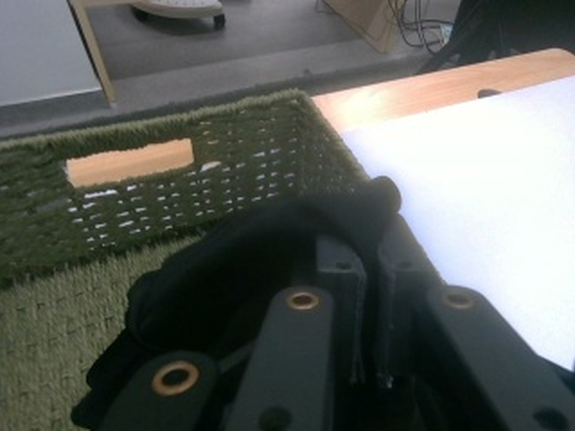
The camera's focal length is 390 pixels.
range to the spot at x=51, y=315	29.0 cm
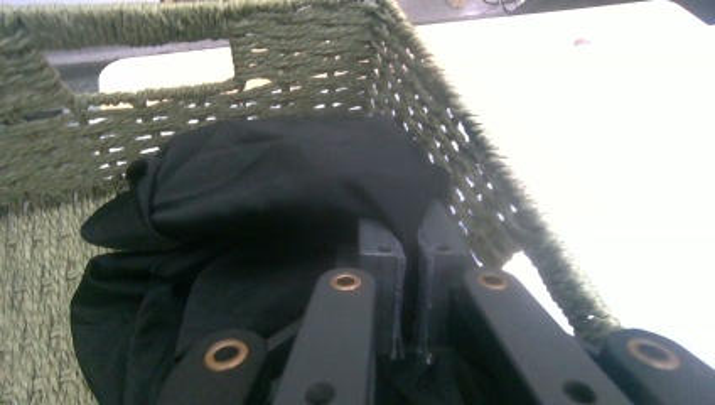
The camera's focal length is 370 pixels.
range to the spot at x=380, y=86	22.5 cm
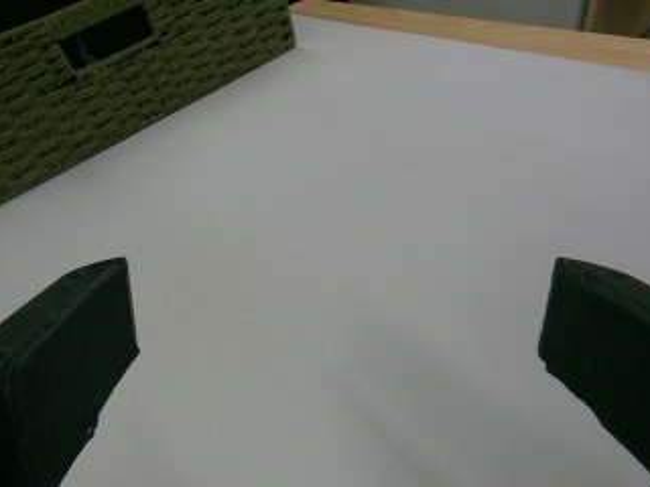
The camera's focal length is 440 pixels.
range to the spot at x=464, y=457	17.0 cm
